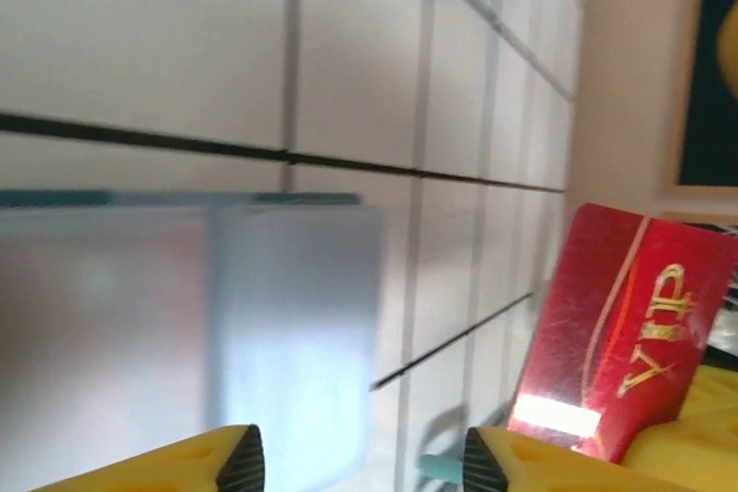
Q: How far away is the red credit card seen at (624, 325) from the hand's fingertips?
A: 5.7 centimeters.
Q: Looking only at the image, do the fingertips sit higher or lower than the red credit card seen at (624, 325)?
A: Lower.
